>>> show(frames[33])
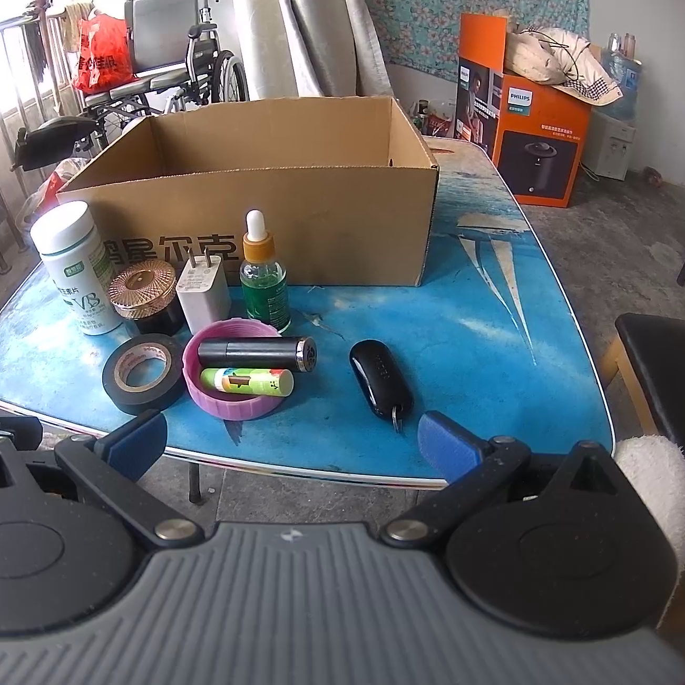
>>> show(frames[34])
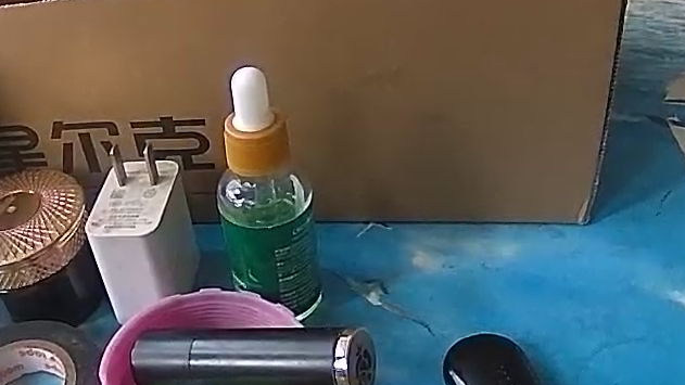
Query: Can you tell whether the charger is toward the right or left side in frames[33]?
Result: left
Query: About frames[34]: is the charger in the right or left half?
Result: left
